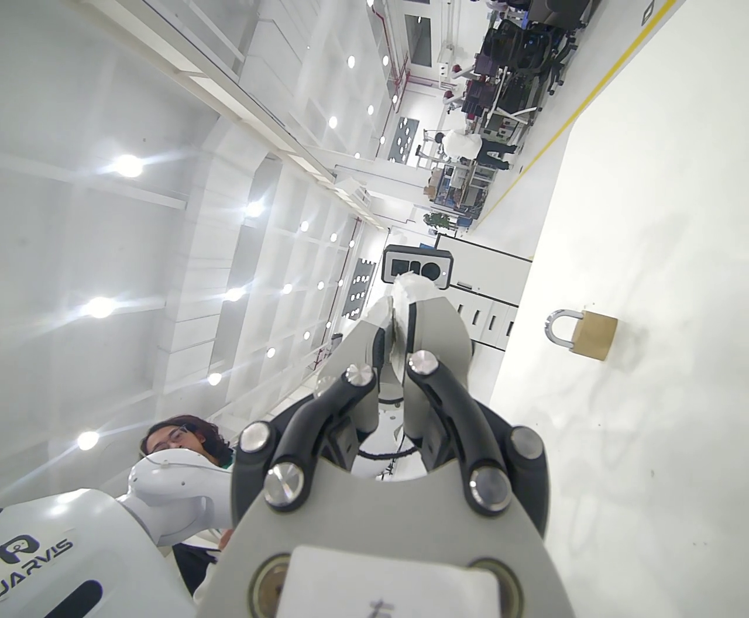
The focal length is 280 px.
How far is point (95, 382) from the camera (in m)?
2.721
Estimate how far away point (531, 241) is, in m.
2.783
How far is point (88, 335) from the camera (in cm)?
256.1
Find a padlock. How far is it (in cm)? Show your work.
Location: (591, 336)
Endpoints: (573, 353), (585, 310)
Size in pixels = √((585 − 573)² + (353 − 310)²) = 45 px
Actual size ≈ 4.5 cm
Distance = focal length × actual size ÷ size in pixels = 280 × 4.5 ÷ 45 = 28.0 cm
